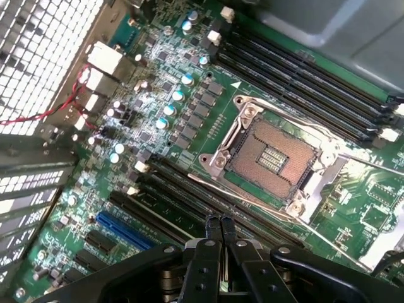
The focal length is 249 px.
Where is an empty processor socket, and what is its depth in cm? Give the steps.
Location: (271, 155)
Opposite edges: (239, 140), (304, 178)
Apparent size = sqrt((304 - 239)^2 + (178 - 140)^2) = 75 px
True size: about 5.9 cm
Distance from the camera = focal length * true size / apparent size = 249 * 5.9 / 75 = 19.6 cm
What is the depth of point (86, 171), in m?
0.220
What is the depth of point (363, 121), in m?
0.190
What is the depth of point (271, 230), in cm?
19.6
